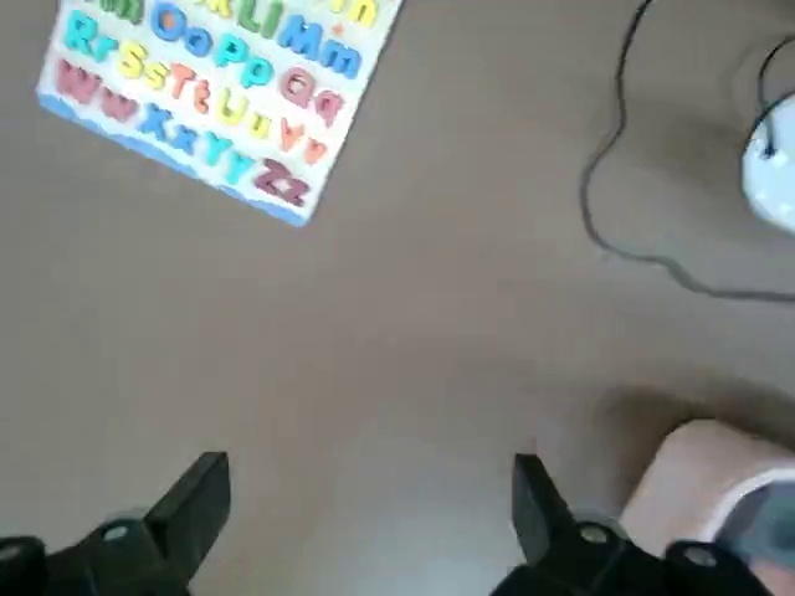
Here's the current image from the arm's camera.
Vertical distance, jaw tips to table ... 37.3 centimetres
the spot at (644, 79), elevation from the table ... 0.0 centimetres
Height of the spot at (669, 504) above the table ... 8.4 centimetres
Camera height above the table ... 51.2 centimetres
